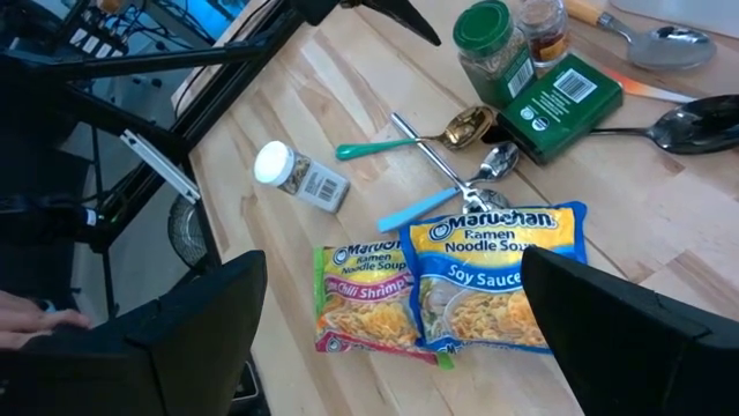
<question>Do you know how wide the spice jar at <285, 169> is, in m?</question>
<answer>0.04</answer>
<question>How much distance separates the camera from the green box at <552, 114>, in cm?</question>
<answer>31</answer>
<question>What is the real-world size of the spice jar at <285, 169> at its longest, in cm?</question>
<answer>11</answer>
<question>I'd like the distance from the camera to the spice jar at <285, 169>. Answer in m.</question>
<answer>0.36</answer>
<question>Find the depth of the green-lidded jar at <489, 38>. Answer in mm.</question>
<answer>281</answer>
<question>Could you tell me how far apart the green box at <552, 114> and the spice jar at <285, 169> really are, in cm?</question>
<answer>24</answer>
